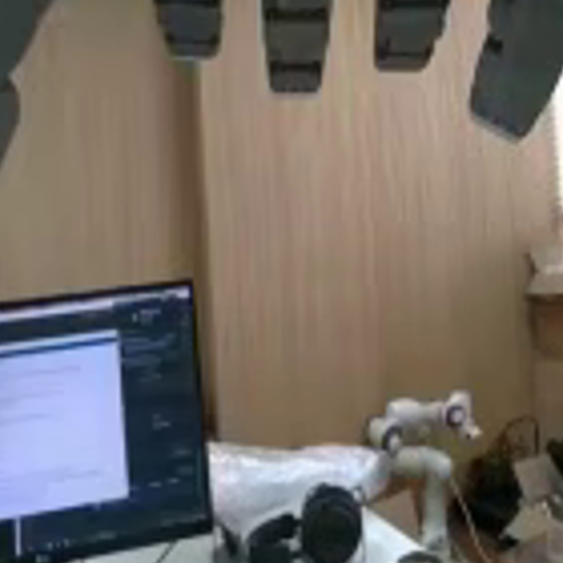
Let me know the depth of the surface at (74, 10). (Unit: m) 2.52 meters or so.
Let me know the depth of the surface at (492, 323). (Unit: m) 3.16 meters or so.
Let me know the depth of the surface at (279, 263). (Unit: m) 2.58 meters or so.
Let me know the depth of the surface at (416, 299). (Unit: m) 2.95 meters or so.
